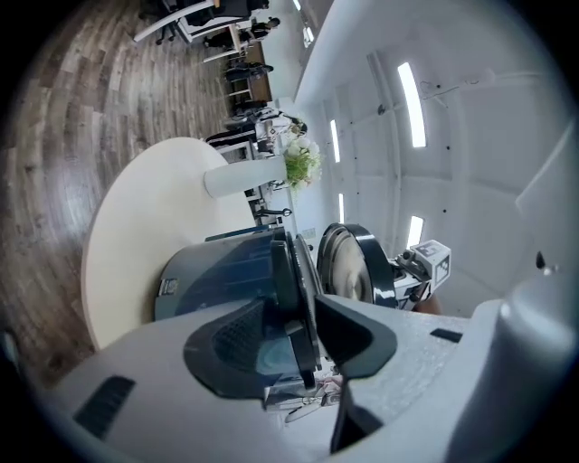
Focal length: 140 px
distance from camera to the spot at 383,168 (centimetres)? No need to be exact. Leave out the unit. 286
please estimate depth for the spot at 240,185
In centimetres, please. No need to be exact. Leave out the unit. 38
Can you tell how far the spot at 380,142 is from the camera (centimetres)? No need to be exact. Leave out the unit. 265
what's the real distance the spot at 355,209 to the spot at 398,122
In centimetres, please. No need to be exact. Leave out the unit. 294
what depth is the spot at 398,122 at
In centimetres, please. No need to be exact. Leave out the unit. 197
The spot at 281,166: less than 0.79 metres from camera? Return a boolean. true
